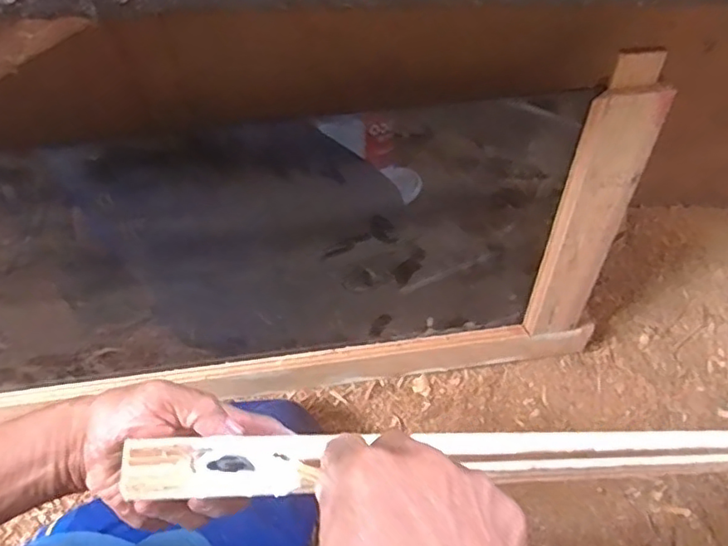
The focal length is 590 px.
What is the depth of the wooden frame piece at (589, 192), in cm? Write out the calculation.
Edges: (653, 50), (535, 334)
Real size ≈ 33.9 cm
Size in pixels = √((653 − 535)² + (334 − 50)²) = 308 px
Distance = focal length × real size ÷ size in pixels = 590 × 33.9 ÷ 308 = 64.9 cm
